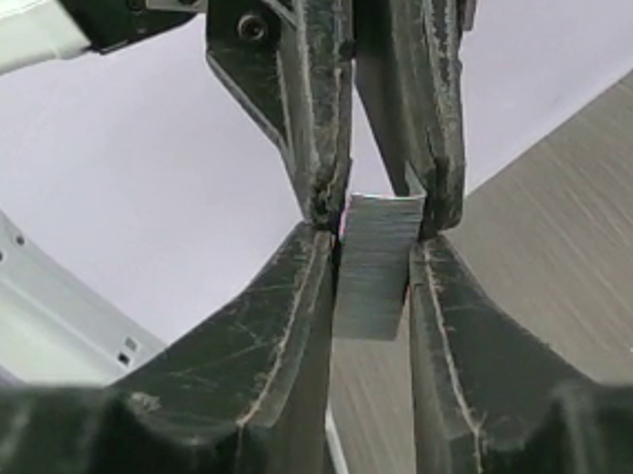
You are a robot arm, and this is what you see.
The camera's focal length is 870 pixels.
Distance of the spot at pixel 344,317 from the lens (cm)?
15 cm.
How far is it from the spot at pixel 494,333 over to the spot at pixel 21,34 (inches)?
The distance is about 11 in.
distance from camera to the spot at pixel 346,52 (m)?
The depth is 0.14 m.
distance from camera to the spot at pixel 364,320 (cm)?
About 15 cm from the camera.
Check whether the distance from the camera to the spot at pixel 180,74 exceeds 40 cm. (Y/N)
Y
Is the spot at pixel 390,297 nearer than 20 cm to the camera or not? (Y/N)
Y
